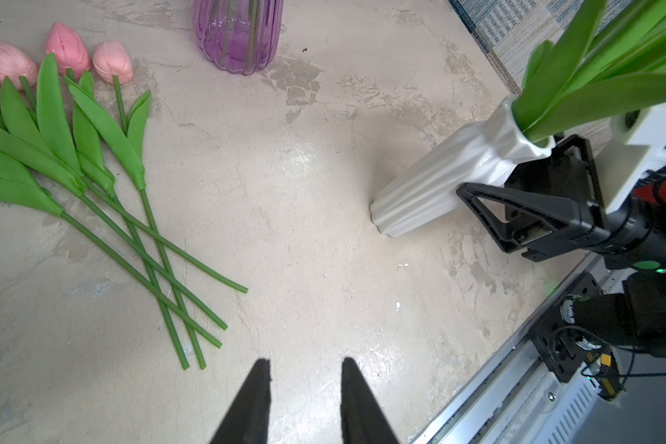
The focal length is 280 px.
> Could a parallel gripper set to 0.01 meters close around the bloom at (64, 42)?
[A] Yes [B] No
B
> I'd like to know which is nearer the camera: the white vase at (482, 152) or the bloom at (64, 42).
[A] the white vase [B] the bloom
A
